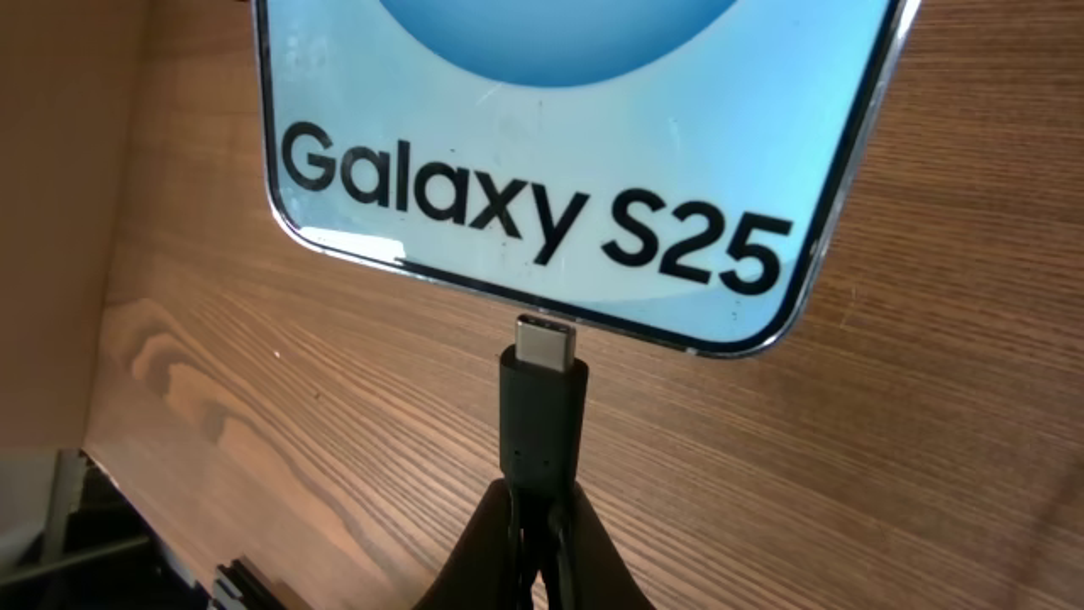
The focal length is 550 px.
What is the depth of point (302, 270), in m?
0.466
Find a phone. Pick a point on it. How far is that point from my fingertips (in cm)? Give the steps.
Where the fingertips would meet: pixel (535, 505), depth ≈ 9.5 cm
Phone: pixel (578, 158), depth ≈ 6.1 cm
Ahead = object depth − fingertip depth = 6.1 − 9.5 = -3.4 cm
Right of the fingertips ≈ 0.5 cm
Down from the fingertips ≈ -5.1 cm
Distance = √(ahead² + right² + down²) = √((-3.4)² + 0.5² + (-5.1)²) = 6.1 cm
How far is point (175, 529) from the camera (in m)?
0.573
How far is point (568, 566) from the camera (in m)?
0.064
